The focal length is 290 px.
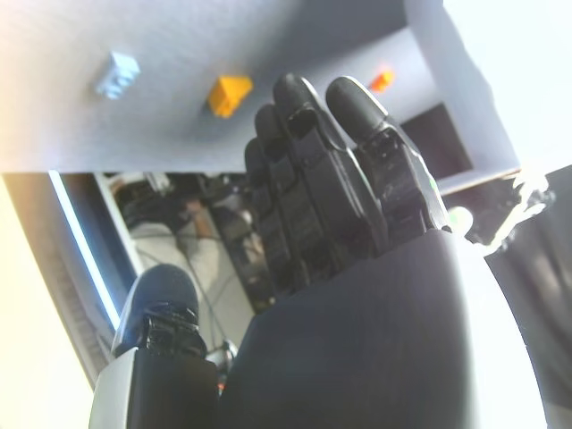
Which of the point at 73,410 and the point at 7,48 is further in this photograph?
the point at 73,410

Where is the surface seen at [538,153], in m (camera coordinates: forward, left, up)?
(0.134, -0.108, 0.035)

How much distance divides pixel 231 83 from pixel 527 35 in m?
0.220

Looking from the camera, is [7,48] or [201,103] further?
[201,103]

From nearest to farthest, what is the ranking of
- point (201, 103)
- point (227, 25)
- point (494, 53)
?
point (494, 53) → point (227, 25) → point (201, 103)

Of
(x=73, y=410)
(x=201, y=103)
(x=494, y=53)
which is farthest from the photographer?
(x=73, y=410)

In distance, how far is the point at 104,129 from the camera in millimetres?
258

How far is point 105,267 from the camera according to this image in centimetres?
49.8

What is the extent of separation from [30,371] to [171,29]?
472mm

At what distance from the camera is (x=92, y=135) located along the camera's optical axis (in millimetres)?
258

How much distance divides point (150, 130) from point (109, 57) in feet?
0.359

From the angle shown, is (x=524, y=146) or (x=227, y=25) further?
(x=227, y=25)

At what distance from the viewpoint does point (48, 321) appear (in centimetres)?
41.3

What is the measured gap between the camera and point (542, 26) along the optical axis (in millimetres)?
128

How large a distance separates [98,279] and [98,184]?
0.185m

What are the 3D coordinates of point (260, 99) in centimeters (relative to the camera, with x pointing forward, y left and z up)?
(32.8, 5.1, 14.4)

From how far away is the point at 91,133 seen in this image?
0.840ft

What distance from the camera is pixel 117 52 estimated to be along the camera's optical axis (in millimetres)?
185

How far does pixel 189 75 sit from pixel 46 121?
11.2 cm

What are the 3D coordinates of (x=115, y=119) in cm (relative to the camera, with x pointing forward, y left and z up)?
(25.2, 16.4, 9.4)

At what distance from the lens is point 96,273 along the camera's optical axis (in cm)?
48.1

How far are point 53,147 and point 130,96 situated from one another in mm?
88

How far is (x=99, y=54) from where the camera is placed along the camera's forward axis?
0.181m
